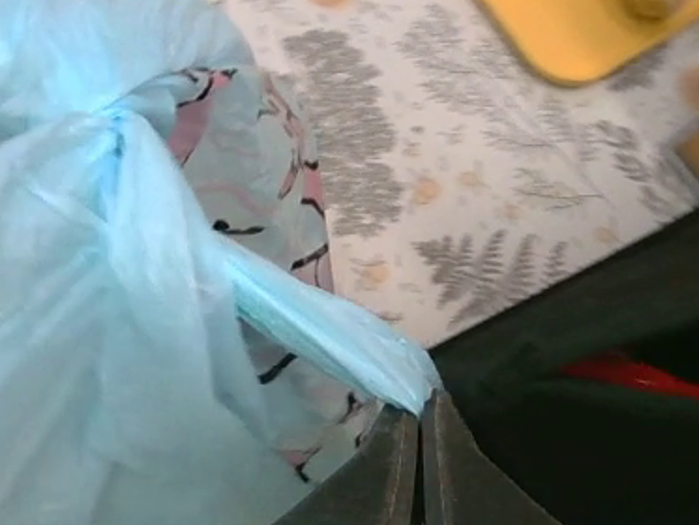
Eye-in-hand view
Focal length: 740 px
Operator: Give me the direct distance from the spot at pixel (647,177) to the knot @ (109,117). No need to be exact. Write numbers in words.
Robot: Three hundred seventy-two millimetres
Operator: Distance of the spot at pixel (45,2) from the lens? No need to be exact. Write numbers in words.
Robot: One hundred sixty-two millimetres
Operator: How far does the camera sit from the knot @ (109,117)? No need to be exact. Write numbers in words.
Robot: One hundred fifty-four millimetres
